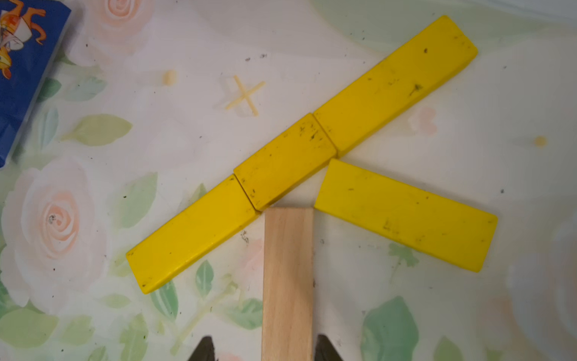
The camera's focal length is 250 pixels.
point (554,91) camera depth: 0.16 metres.
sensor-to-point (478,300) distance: 0.15 metres.
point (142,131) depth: 0.18 metres.
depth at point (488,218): 0.15 metres.
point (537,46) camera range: 0.17 metres.
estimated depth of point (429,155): 0.16 metres.
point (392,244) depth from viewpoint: 0.16 metres.
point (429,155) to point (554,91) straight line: 0.07 metres.
